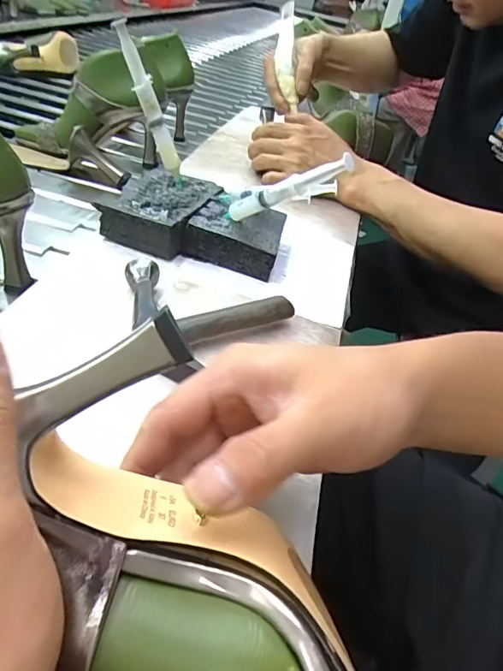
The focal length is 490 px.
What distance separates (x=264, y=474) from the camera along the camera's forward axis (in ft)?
0.583

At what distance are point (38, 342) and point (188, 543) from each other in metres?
0.389

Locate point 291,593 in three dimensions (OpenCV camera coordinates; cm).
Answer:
(1.4, 8.9, 16.7)

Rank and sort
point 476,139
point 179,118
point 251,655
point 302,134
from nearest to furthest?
point 251,655 < point 302,134 < point 476,139 < point 179,118

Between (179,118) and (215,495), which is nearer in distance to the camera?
(215,495)

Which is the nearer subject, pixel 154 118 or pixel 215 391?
pixel 215 391

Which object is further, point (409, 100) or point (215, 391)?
point (409, 100)

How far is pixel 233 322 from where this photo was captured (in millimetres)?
370

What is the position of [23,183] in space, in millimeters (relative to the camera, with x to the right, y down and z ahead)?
(-192, -128, 409)

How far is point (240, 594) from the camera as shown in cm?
17.0

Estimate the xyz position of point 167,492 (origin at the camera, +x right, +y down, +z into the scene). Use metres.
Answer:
(-0.035, 0.066, 0.203)

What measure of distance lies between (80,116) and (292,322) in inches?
19.71

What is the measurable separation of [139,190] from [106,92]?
0.348 meters

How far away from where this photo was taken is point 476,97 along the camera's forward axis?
2.210 ft

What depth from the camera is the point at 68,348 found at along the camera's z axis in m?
0.505

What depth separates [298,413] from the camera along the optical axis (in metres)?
0.191

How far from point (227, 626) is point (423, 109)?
245.8cm

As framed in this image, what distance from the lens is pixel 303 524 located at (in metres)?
0.264

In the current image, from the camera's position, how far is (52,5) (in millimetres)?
1462

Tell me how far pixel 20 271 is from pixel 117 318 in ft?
0.334

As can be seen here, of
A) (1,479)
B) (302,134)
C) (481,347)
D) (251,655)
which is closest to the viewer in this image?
(1,479)

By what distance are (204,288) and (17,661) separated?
0.330 m

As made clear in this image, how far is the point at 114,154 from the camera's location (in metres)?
0.790
